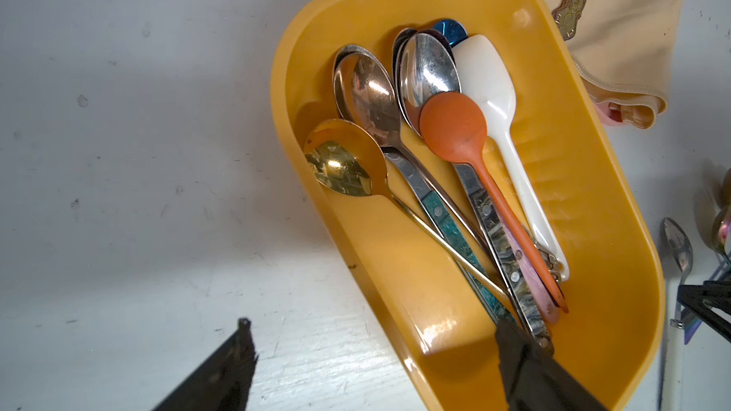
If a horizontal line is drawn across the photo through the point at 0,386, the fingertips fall above it.
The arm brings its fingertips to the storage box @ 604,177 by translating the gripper 5.6 inches to the right, 0.4 inches up and 3.6 inches forward.
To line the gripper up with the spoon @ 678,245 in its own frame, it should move 12.3 inches to the right and 3.9 inches down.
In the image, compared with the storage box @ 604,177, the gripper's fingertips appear lower.
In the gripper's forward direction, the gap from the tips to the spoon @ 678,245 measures 6.5 inches.
